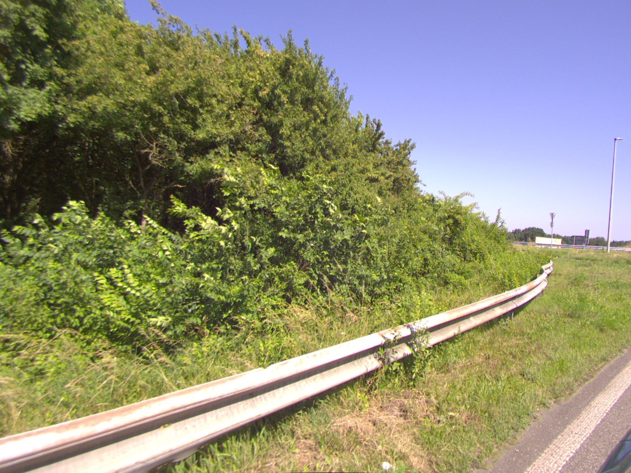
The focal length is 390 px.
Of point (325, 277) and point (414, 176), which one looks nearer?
point (325, 277)

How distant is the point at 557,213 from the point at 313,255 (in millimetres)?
36951

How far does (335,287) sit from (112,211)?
497 centimetres

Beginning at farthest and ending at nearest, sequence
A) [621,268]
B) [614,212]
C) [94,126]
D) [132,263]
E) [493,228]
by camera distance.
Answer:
[614,212] → [493,228] → [621,268] → [94,126] → [132,263]

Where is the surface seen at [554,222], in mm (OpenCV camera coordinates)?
(22505, -1313, 35919)

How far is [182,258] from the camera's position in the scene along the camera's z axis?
6066 mm

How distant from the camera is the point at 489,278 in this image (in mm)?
11455

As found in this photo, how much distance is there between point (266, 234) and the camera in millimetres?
7737

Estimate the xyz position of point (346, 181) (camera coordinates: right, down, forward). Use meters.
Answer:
(0.81, -1.39, 10.13)

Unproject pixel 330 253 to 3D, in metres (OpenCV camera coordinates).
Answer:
(0.28, 0.29, 7.12)

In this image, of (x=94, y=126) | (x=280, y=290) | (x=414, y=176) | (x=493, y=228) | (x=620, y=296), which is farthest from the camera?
(x=414, y=176)

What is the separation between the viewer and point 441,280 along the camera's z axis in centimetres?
1088

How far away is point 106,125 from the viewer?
25.1 feet

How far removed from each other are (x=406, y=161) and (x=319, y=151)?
39.5 feet

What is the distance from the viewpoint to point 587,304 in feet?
22.4

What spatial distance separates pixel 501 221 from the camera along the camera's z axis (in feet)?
72.0

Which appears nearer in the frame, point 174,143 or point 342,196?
point 174,143

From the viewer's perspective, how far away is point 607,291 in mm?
9128

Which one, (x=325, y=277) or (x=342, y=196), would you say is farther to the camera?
(x=342, y=196)

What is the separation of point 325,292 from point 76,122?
227 inches

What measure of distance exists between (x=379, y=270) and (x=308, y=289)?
7.16 ft

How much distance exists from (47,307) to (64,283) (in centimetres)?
87

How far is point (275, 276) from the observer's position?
662 centimetres
